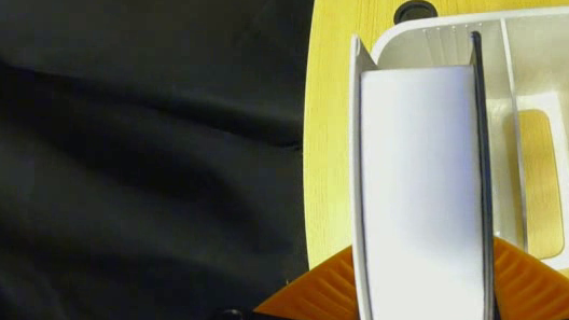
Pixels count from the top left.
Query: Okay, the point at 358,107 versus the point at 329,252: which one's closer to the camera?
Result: the point at 358,107
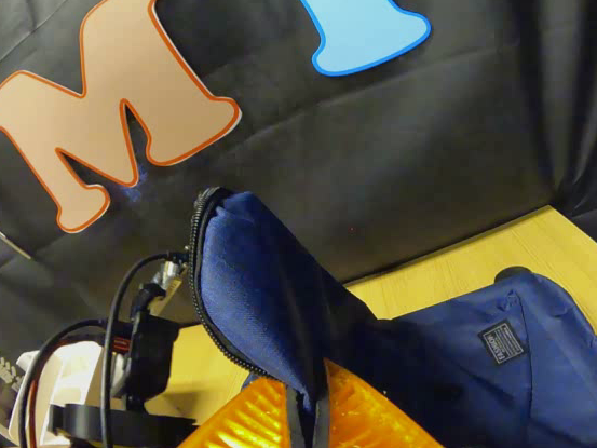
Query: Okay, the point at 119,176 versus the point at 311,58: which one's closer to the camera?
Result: the point at 311,58
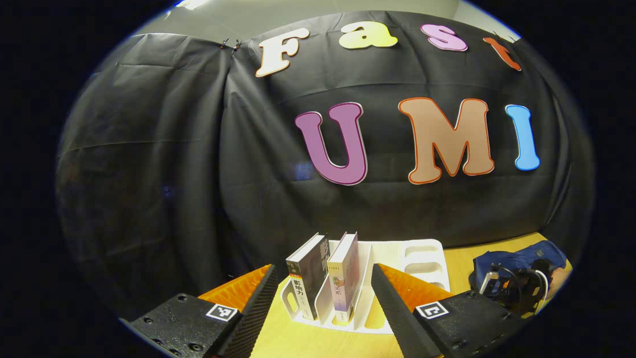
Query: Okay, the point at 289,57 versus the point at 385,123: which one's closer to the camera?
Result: the point at 385,123
